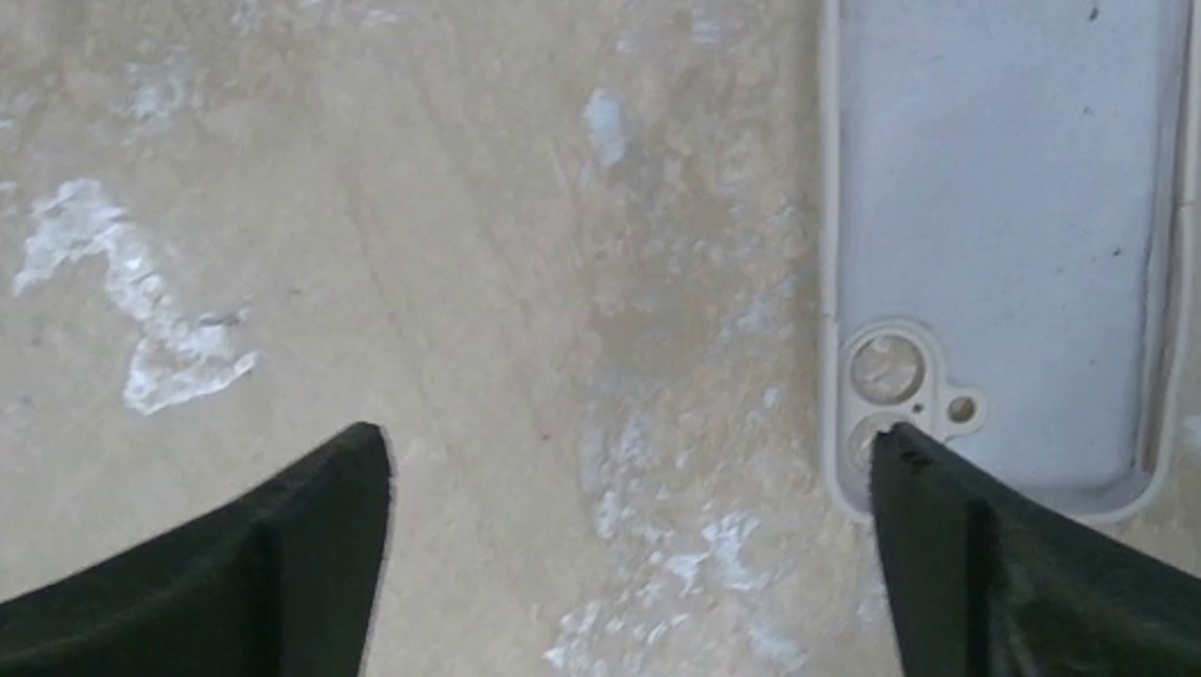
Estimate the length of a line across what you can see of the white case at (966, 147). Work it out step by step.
Actual size ≈ 8.0 cm
Edges: (823, 143), (1196, 154)
Size in pixels = √((1196 − 823)² + (154 − 143)²) = 373 px
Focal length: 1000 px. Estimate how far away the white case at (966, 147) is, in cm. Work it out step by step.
Depth = focal length × actual size / size in pixels = 1000 × 8.0 / 373 = 21.4 cm
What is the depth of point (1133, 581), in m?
0.088
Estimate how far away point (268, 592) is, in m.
0.100
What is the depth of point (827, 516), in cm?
23.2
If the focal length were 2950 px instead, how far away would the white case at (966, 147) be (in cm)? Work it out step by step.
Depth = focal length × actual size / size in pixels = 2950 × 8.0 / 373 = 63.3 cm
